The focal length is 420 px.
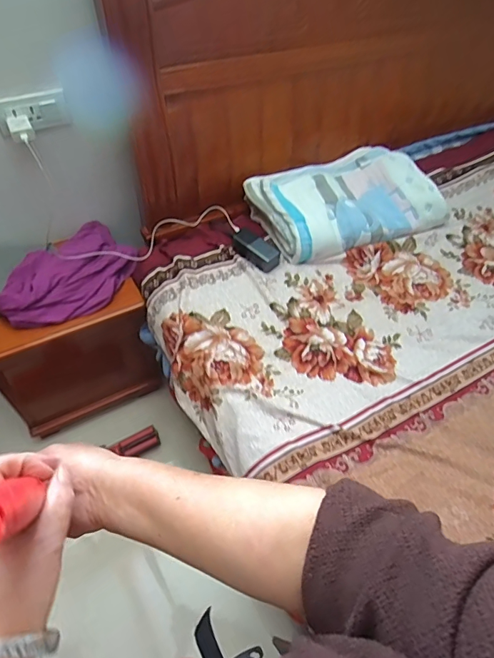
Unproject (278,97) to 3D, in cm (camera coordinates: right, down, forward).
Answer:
(7.8, -58.5, 106.7)

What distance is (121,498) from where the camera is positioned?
33.5 centimetres

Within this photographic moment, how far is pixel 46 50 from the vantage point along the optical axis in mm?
865

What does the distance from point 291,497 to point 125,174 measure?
106.7 cm

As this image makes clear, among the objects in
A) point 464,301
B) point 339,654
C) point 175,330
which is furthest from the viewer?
point 464,301

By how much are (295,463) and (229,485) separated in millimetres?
508

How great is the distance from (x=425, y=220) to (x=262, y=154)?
48.2 centimetres

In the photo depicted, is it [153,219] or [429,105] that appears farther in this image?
[429,105]

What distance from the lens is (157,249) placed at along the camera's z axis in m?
1.094

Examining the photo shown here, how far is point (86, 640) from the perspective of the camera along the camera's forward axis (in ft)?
3.389

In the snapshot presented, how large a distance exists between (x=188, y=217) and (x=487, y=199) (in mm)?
904

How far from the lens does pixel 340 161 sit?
119.8 cm

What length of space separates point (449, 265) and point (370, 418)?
1.776 ft

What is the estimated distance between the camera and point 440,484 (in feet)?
2.580

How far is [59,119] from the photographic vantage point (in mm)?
950

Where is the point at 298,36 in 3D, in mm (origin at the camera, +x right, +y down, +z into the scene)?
(122, -698, 1009)

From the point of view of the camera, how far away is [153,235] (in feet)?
3.575

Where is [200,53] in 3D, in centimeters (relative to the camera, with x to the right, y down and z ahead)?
(-9.9, -59.3, 91.2)

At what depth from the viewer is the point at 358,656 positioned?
0.228 m

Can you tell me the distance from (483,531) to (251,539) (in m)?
0.648

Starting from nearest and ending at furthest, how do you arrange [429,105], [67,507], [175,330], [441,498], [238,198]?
[67,507], [441,498], [175,330], [238,198], [429,105]

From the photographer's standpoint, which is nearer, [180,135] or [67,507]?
[67,507]

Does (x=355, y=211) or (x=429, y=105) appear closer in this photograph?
(x=355, y=211)
